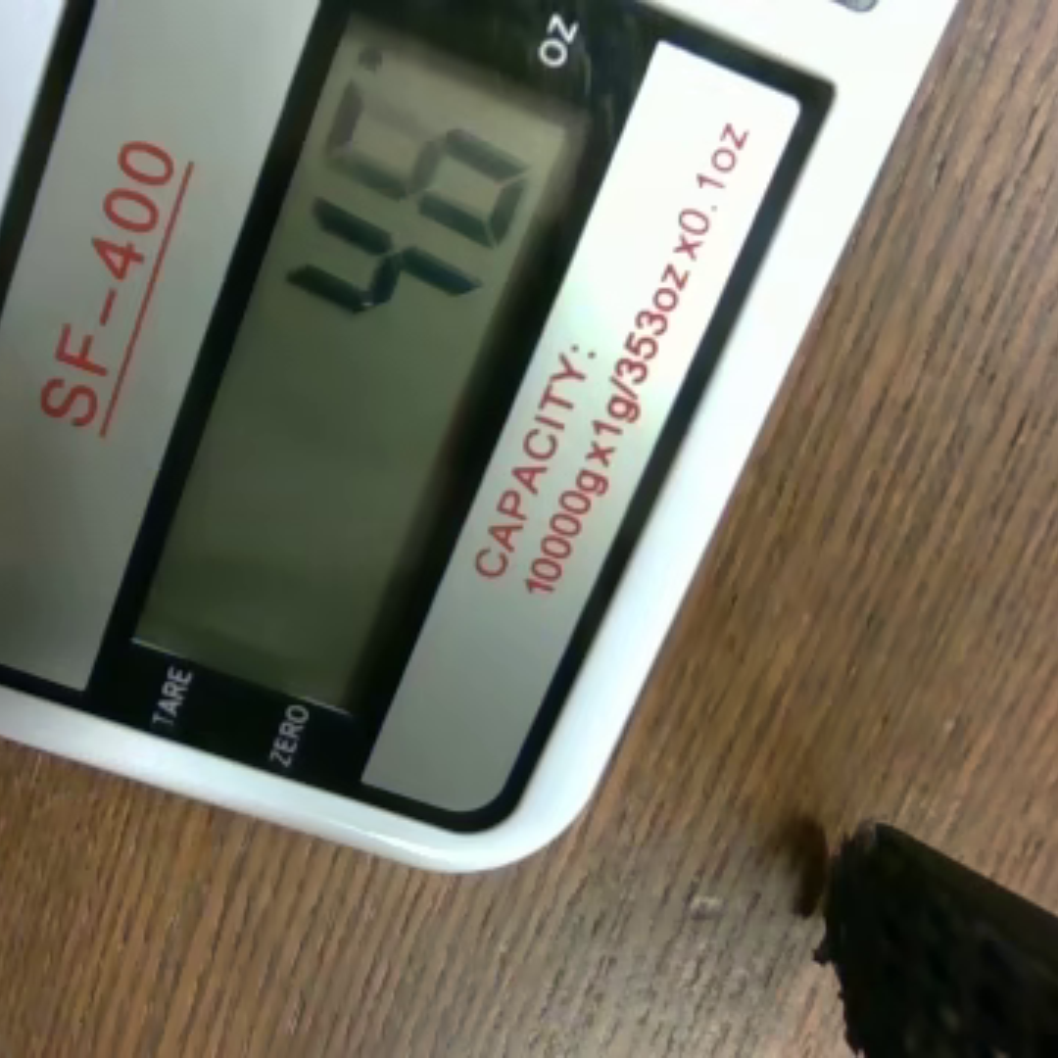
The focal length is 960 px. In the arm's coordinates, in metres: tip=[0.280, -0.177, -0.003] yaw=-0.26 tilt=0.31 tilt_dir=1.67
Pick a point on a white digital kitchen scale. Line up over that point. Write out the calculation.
White digital kitchen scale: at (136, 362)
Going straight down, the gripper lands at: (400, 835)
Offset right in the image ≈ -0.018 m
Offset up in the image ≈ 0.050 m
Image right, in the arm's axes = (cos(yaw), sin(yaw)) = (cos(-0.26), sin(-0.26)) = (0.966, -0.257)
Image up, in the arm's axes = (-sin(yaw), cos(yaw)) = (0.257, 0.966)
Move = offset right * image right + offset up * image up = -0.018 * (0.966, -0.257) + 0.050 * (0.257, 0.966) = (-0.005, 0.053) m
Goal = tip + move = (0.280, -0.177) + (-0.005, 0.053) = (0.275, -0.124) m
Length of the move = sqrt((-0.005)^2 + 0.053^2) = 0.053 m
Lined up to begin with (within 0.02 m)? 0.053 >= 0.02, so no
